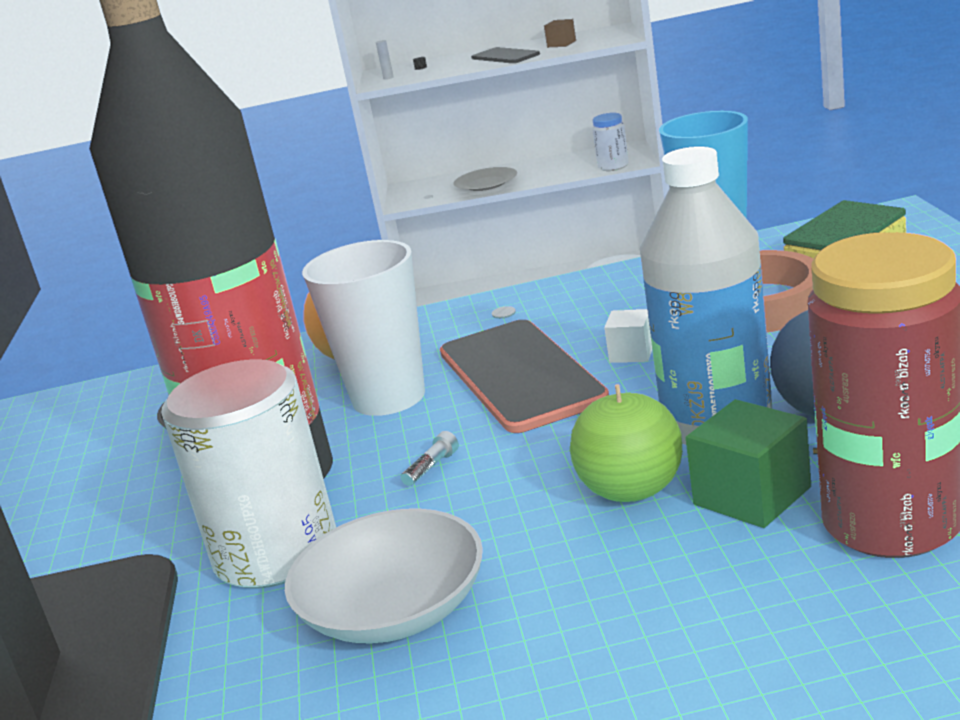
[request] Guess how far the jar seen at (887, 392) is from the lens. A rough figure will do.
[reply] around 56 cm
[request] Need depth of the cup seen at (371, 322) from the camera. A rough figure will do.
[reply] around 81 cm
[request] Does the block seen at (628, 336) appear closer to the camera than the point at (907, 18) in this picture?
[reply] yep
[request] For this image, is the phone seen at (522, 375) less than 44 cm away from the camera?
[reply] nope
